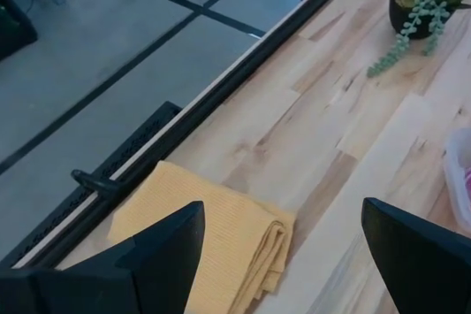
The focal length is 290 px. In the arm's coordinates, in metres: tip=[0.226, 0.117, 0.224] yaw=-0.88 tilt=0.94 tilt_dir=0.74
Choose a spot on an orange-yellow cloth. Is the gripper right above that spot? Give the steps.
Orange-yellow cloth: at (247, 237)
Spot straight below the gripper: (283, 303)
Offset right in the image ~ -0.032 m
Offset up in the image ~ 0.057 m
Image right, in the arm's axes = (cos(yaw), sin(yaw)) = (cos(-0.88), sin(-0.88)) = (0.637, -0.771)
Image up, in the arm's axes = (-sin(yaw), cos(yaw)) = (0.771, 0.637)
Move = offset right * image right + offset up * image up = -0.032 * (0.637, -0.771) + 0.057 * (0.771, 0.637) = (0.024, 0.061) m
New position = tip + move = (0.226, 0.117) + (0.024, 0.061) = (0.250, 0.178) m
Length of the move = sqrt(0.024**2 + 0.061**2) = 0.066 m
Lined up (within 0.02 m)? 0.066 >= 0.02, so no
